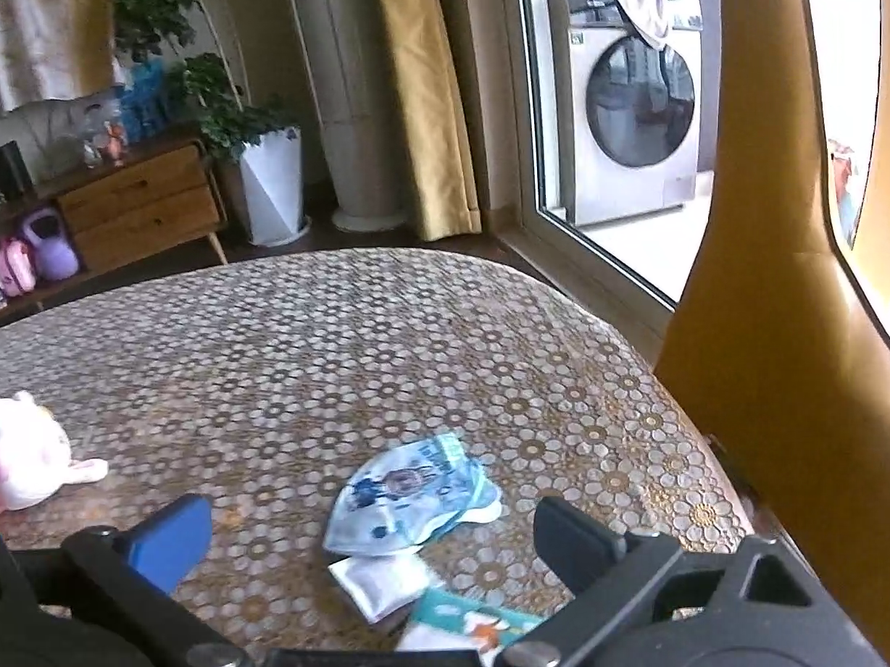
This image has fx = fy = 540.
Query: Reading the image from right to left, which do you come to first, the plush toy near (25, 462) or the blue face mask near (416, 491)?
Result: the blue face mask
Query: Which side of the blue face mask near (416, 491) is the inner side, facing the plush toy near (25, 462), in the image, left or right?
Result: left
